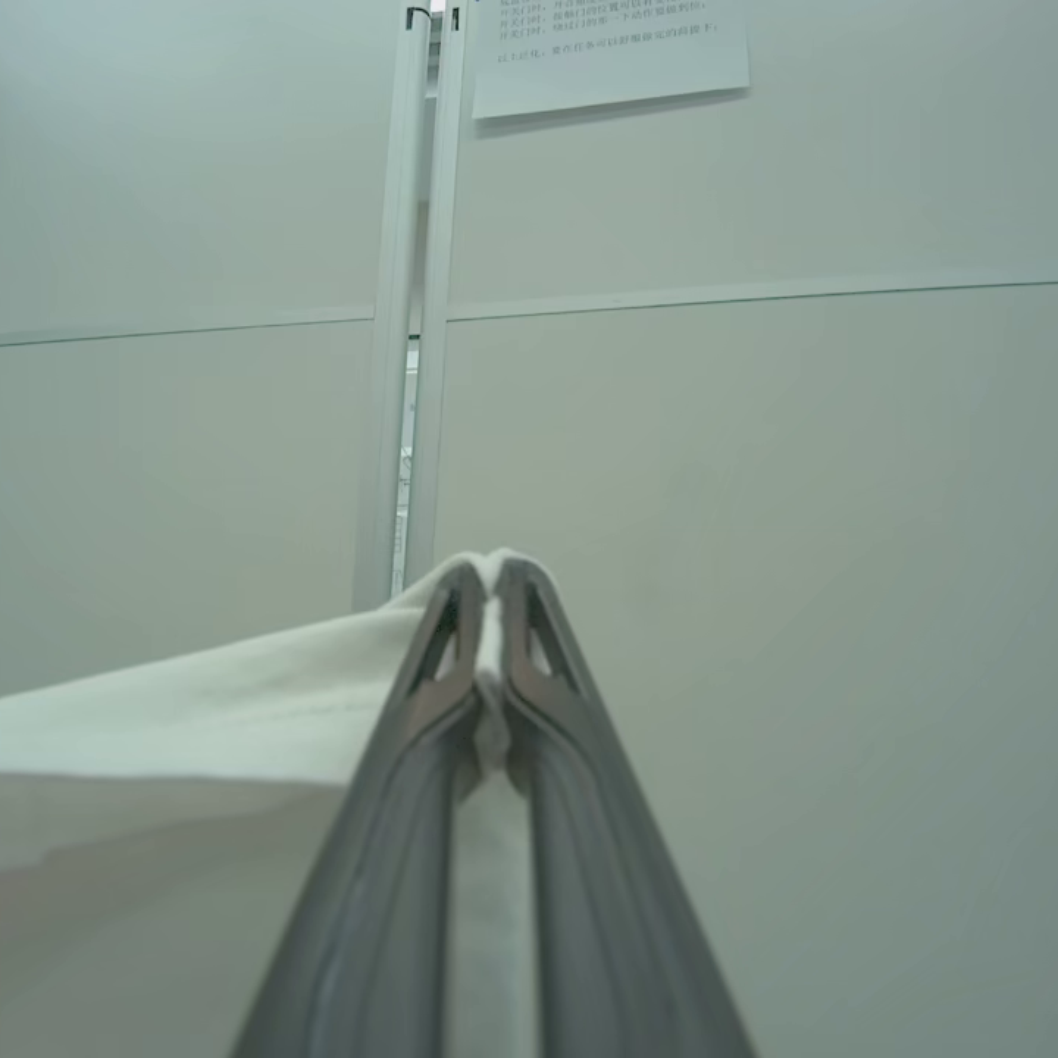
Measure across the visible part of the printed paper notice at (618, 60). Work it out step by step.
Physical size ≈ 24.6 cm
Endpoints: (473, 60), (748, 60)
Size in pixels = 748 - 473 = 275 px
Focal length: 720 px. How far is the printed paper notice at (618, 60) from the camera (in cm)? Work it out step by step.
Depth = focal length · physical size / size in pixels = 720 · 24.6 / 275 = 64.4 cm
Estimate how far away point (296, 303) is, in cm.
69.8
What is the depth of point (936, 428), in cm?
52.7
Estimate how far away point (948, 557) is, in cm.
50.9
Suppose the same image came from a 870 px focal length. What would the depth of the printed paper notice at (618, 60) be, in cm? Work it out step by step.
Depth = focal length · physical size / size in pixels = 870 · 24.6 / 275 = 77.8 cm
